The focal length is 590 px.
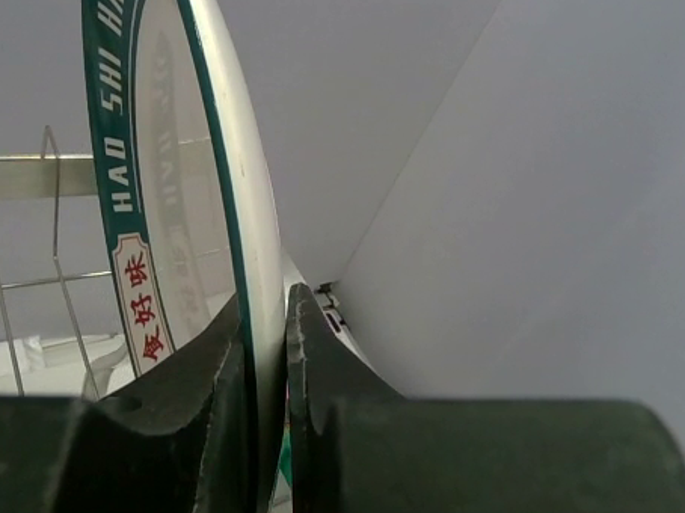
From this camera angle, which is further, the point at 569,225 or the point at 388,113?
the point at 388,113

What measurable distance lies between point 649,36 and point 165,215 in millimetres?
464

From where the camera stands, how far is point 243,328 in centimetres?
11.1

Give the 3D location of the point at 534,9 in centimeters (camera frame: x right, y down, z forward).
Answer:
(18.8, -24.2, 58.1)

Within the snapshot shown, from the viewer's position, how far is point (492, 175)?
25.33 inches

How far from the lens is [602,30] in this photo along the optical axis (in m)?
0.533

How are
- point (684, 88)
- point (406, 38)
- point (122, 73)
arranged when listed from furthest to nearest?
point (406, 38), point (684, 88), point (122, 73)

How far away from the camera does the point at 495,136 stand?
63.3cm

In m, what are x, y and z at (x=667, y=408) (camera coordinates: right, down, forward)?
(0.281, 0.131, 0.536)

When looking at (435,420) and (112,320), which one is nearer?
(435,420)

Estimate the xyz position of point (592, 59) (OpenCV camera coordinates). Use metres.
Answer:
(0.226, -0.179, 0.543)

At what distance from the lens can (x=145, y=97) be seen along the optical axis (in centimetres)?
20.6

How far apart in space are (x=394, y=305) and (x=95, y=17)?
2.031 ft

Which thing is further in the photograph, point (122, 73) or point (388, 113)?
point (388, 113)

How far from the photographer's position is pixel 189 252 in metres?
0.215

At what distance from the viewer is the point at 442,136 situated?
0.688 metres

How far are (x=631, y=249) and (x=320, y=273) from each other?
0.430m

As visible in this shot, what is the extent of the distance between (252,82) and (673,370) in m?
0.443

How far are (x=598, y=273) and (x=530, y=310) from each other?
8.5 centimetres

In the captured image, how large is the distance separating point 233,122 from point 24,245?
497 millimetres

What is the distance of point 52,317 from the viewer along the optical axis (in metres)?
0.615

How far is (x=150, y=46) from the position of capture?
190 mm

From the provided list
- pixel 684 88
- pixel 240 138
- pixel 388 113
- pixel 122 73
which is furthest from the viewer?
pixel 388 113
